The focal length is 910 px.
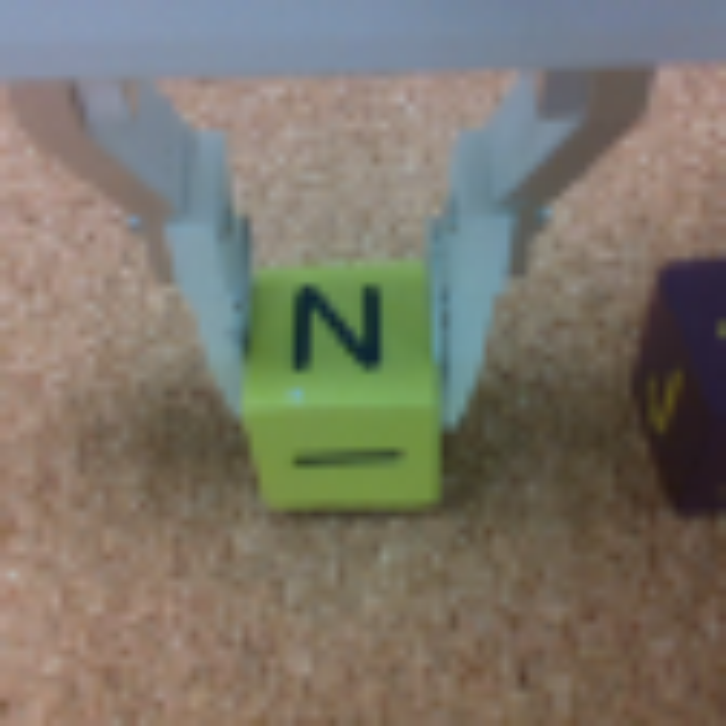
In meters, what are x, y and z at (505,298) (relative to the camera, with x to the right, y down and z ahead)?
(0.033, -0.016, 0.226)

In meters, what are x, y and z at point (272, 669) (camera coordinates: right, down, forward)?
(-0.019, 0.058, 0.172)

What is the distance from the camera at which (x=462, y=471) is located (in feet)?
0.65

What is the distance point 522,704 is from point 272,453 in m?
0.07

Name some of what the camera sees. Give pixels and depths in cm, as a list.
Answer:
- dark purplish cube (687, 401): 17.0 cm
- yellow block (350, 384): 16.6 cm

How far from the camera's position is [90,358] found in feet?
0.73

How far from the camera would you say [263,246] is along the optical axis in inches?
9.52

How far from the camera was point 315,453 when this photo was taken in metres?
0.18

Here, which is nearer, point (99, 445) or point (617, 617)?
point (617, 617)

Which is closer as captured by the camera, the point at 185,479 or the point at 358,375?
the point at 358,375

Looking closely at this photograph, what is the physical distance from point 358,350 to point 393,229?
0.08m

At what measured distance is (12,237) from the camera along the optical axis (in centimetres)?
25.4

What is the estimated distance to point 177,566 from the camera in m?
0.19

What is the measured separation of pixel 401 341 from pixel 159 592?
0.07 metres

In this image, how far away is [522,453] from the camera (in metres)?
0.20

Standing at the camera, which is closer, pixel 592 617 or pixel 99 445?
pixel 592 617

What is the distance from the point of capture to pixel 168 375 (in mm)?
219

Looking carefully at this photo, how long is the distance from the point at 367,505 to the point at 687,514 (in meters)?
0.07
